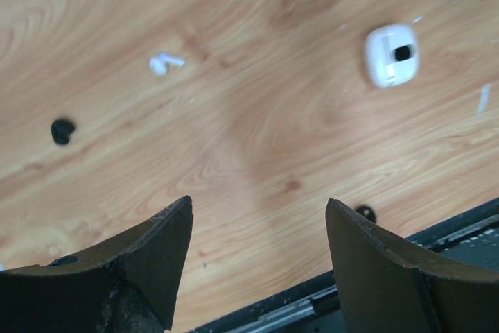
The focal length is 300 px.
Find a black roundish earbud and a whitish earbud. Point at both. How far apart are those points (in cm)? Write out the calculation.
Black roundish earbud: pixel (63, 131), depth ≈ 29.7 cm
Whitish earbud: pixel (163, 64), depth ≈ 28.2 cm
Gap across the image ≈ 12.2 cm
Depth gap = 29.7 - 28.2 = 1.5 cm
Distance = √(gap across the image² + depth gap²) = √(12.2² + 1.5²) = 12.3 cm
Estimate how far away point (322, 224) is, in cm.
33.4
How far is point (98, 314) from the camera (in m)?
0.062
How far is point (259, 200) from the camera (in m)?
0.325
